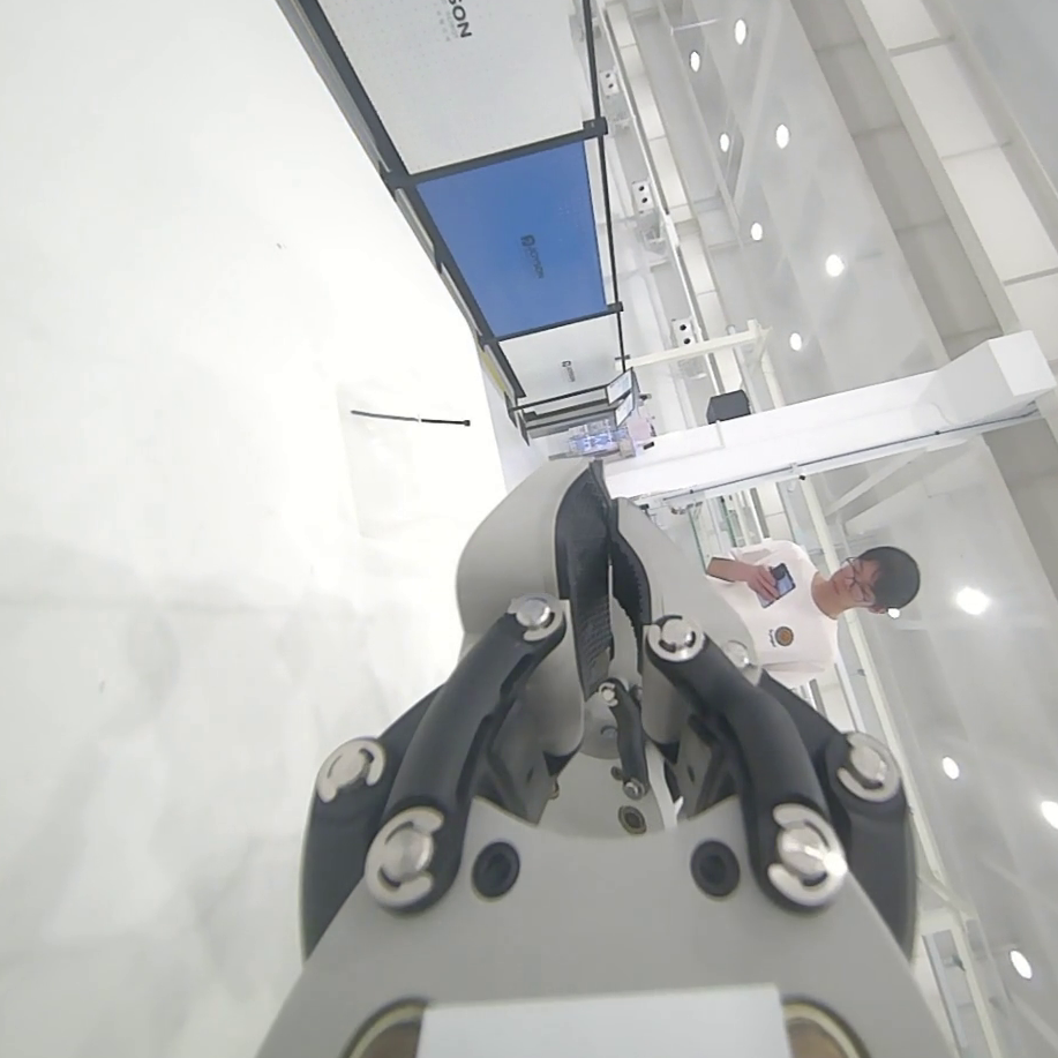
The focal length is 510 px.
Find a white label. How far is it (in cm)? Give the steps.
Location: (684, 1029)
Edge pixels: (421, 1030), (783, 1030)
Apparent size = 783 − 421 = 362 px
Real size ≈ 3.5 cm
Depth = focal length × real size ÷ apparent size = 510 × 3.5 ÷ 362 = 4.9 cm
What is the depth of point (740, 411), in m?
3.926
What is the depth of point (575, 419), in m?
3.719
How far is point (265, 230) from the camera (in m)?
0.263
